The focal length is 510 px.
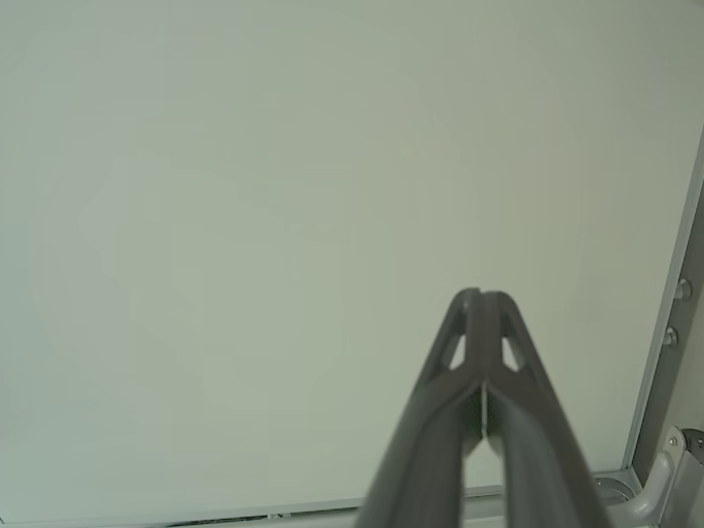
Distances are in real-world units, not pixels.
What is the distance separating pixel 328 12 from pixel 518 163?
27.5cm

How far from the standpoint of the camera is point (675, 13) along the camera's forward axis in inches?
19.57

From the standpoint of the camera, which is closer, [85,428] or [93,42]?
[93,42]

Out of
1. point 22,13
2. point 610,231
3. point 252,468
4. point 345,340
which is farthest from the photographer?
point 252,468

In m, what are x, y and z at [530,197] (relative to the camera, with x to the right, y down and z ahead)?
(0.230, -0.088, 0.625)

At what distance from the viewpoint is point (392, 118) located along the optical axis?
583 millimetres

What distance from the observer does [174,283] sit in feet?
2.26

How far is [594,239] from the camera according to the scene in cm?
64.7

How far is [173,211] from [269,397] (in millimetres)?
300

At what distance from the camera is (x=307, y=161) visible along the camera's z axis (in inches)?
23.84

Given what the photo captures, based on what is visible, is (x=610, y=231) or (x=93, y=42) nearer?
(x=93, y=42)

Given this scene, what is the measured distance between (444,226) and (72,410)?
1.894ft

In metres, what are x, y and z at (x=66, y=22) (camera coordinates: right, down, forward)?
(-0.280, -0.241, 0.561)

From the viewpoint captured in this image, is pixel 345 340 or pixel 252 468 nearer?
pixel 345 340

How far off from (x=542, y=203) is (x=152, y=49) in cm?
47.4

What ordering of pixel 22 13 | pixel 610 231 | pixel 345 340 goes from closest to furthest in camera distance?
1. pixel 22 13
2. pixel 610 231
3. pixel 345 340

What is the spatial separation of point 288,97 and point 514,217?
12.13 inches

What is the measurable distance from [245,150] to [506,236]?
33.5cm

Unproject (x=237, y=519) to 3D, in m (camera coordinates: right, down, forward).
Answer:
(-0.183, 0.420, 0.882)

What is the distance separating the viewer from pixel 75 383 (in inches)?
30.15

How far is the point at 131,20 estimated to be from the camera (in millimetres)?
554

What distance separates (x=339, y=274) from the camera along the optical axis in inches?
26.61

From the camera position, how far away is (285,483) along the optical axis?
85.4 cm
